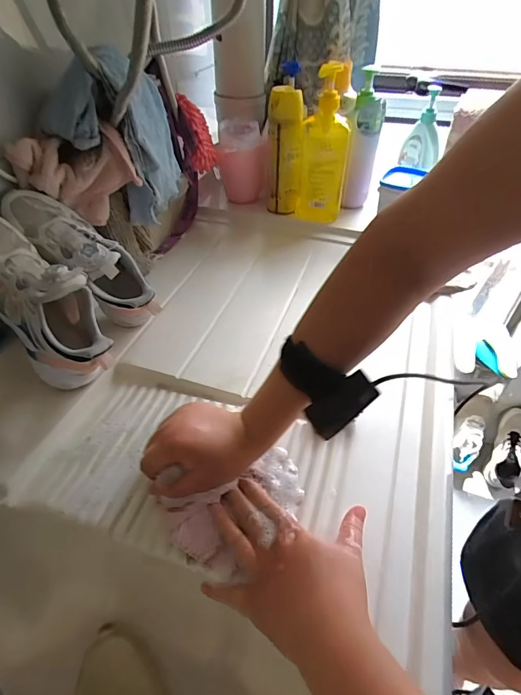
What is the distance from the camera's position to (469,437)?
132.0 cm

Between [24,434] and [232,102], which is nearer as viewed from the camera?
[24,434]

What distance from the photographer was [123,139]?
21.90 inches

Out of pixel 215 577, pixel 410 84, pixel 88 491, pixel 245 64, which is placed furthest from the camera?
pixel 410 84

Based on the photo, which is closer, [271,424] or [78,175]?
[271,424]

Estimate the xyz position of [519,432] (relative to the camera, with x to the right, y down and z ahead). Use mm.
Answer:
(861, 282, 1341)

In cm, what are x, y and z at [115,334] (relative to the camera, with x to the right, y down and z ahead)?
(-22.2, -1.9, 60.5)

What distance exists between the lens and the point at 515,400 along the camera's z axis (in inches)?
52.29

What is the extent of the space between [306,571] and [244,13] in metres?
0.701

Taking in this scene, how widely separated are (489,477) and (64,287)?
1.400 metres

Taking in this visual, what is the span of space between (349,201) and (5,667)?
3.127ft

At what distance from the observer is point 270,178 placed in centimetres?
85.5

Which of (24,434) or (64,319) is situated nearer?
(24,434)

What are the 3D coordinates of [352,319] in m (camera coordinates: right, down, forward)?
(0.079, -0.023, 0.345)

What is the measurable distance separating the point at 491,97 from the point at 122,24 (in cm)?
82.5

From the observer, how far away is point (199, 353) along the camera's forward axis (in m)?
0.575

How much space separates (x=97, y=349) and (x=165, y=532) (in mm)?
222

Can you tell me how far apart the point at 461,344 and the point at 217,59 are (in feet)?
3.590

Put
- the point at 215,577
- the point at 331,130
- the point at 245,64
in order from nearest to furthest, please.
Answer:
1. the point at 215,577
2. the point at 331,130
3. the point at 245,64

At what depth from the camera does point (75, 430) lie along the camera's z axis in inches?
19.46

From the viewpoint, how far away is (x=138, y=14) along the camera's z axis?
1.276 feet

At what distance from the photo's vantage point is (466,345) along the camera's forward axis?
4.407 ft

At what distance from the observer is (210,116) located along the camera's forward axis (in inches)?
43.95
